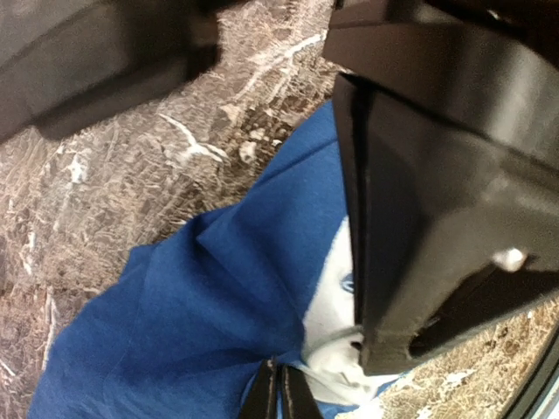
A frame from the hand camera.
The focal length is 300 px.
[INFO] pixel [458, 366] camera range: 19.2 cm.
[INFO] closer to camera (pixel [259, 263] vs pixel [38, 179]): Pixel [259, 263].
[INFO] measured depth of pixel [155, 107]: 23.0 cm.
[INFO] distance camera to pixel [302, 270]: 15.7 cm.
